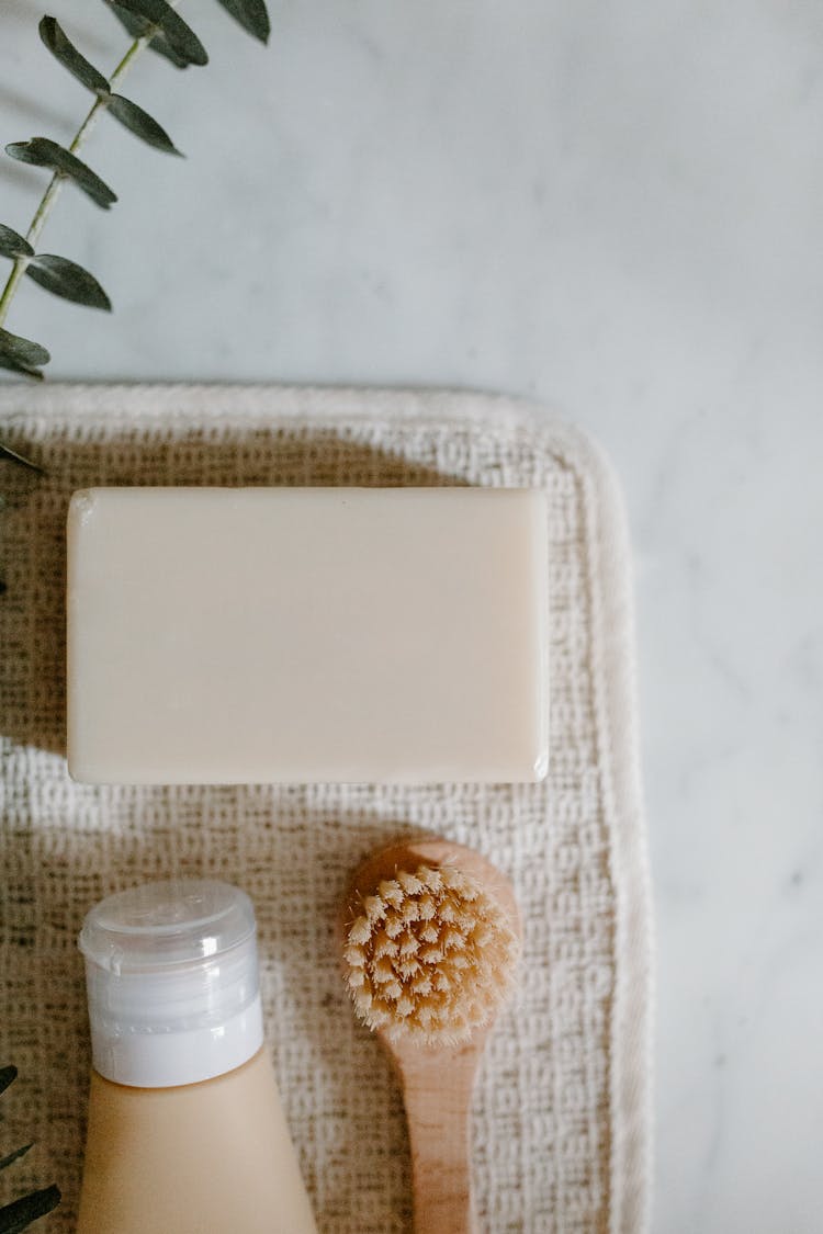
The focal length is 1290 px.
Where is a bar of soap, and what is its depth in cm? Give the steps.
Pixel: (305, 635)
Endpoints: (68, 635), (545, 635)
Size in pixels = 545 − 68 = 477 px
True size ≈ 8.5 cm
Depth = focal length × true size ÷ size in pixels = 1290 × 8.5 ÷ 477 = 23.0 cm
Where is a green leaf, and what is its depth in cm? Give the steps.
Pixel: (67, 280)
Endpoints: (31, 260), (110, 304)
Size in pixels = √((110 − 31)² + (304 − 260)²) = 90 px
True size ≈ 1.6 cm
Depth = focal length × true size ÷ size in pixels = 1290 × 1.6 ÷ 90 = 22.9 cm
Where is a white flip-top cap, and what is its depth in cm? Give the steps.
Pixel: (172, 983)
Endpoints: (162, 1086), (182, 879)
Size in pixels = √((182 − 162)² + (1086 − 879)²) = 208 px
True size ≈ 3.6 cm
Depth = focal length × true size ÷ size in pixels = 1290 × 3.6 ÷ 208 = 22.3 cm
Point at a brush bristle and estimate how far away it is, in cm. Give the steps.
Pixel: (429, 957)
Endpoints: (420, 1044), (438, 867)
Size in pixels = √((438 − 420)² + (1044 − 867)²) = 178 px
True size ≈ 3.2 cm
Depth = focal length × true size ÷ size in pixels = 1290 × 3.2 ÷ 178 = 23.2 cm
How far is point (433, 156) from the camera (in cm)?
25.2
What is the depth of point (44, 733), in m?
0.249
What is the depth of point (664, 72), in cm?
25.5
